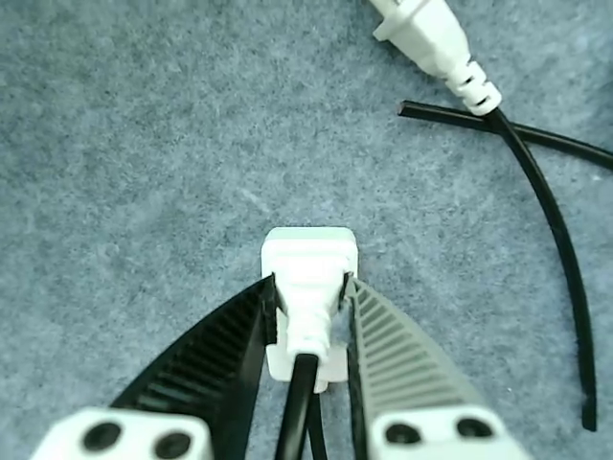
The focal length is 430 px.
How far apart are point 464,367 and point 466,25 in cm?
10.1

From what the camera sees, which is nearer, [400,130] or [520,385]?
[400,130]

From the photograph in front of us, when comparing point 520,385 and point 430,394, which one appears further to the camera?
point 520,385

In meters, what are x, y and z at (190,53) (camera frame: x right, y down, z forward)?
(-0.028, -0.043, 0.106)

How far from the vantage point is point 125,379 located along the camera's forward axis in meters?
0.144

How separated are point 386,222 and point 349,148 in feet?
0.078

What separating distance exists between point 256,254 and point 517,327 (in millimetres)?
84

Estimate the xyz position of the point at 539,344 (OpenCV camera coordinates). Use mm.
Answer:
(73, 36, 136)

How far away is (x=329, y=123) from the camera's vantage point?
0.366ft

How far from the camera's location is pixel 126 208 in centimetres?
12.2

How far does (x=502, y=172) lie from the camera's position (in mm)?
116

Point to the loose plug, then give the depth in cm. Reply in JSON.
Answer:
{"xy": [427, 36], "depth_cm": 10.1}

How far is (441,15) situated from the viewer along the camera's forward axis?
10.0cm

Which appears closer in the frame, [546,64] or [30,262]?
[546,64]

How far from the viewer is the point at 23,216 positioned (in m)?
0.123

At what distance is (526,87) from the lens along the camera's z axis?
107 millimetres

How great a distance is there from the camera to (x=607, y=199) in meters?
0.118

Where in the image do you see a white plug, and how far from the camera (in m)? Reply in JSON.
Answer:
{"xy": [306, 288], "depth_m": 0.115}

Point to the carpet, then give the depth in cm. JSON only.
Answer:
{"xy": [144, 144], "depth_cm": 11.5}
